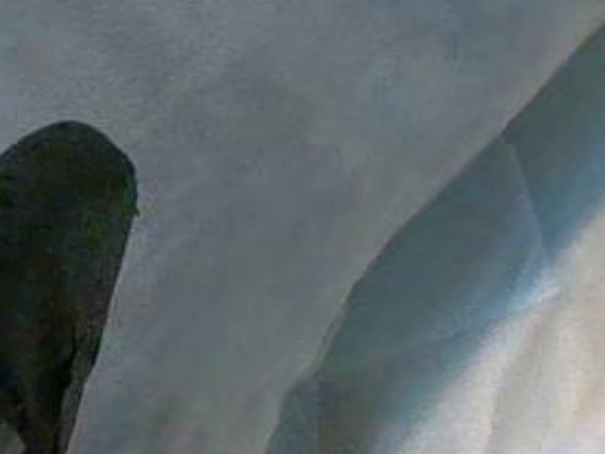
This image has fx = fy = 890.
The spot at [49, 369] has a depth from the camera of 0.076 m.
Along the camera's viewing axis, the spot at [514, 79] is 0.259 m out.
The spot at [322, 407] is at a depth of 0.297 m.
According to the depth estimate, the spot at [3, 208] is 0.081 m from the camera.
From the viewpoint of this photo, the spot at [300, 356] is 0.258 m away.
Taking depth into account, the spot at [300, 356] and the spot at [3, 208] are 0.182 m apart.
